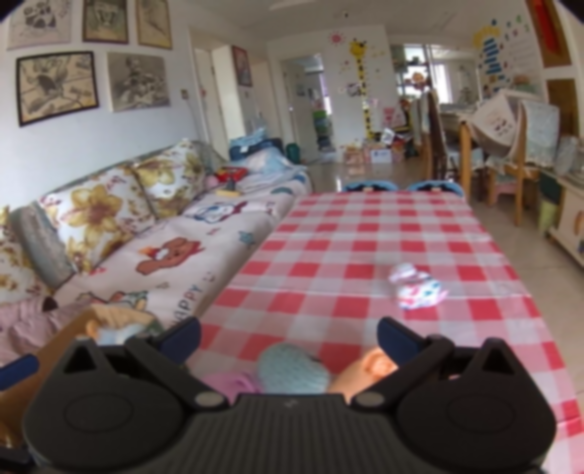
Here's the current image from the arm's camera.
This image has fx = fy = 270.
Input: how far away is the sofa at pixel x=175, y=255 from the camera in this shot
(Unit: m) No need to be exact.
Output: 0.9 m.
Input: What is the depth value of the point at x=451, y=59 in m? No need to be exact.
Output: 3.6 m from the camera.
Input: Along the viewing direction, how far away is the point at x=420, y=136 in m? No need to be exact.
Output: Looks like 2.1 m.
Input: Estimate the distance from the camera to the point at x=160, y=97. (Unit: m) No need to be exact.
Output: About 1.5 m.
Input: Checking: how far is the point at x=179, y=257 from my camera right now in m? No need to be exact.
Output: 0.9 m, roughly.
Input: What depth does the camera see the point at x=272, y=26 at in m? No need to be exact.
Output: The depth is 2.7 m.
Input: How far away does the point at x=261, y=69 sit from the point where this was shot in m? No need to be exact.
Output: Looks like 3.2 m.
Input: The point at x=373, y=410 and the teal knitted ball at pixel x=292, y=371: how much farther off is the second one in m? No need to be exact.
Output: Depth difference is 0.2 m.
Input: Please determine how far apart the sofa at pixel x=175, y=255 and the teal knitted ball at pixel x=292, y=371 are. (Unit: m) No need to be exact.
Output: Straight line: 0.8 m.
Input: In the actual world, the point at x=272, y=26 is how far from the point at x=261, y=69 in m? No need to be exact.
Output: 0.7 m
